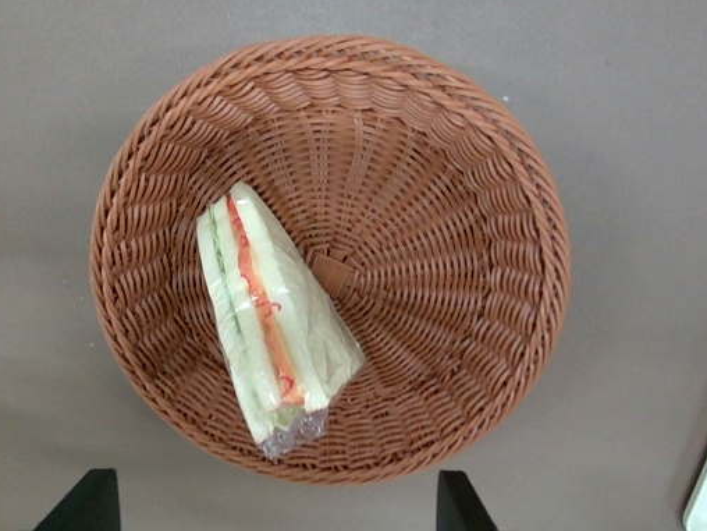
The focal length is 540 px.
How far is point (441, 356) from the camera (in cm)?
39.3
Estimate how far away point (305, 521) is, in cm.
47.8
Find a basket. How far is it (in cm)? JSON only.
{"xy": [458, 241], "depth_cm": 35.6}
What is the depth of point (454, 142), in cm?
31.8
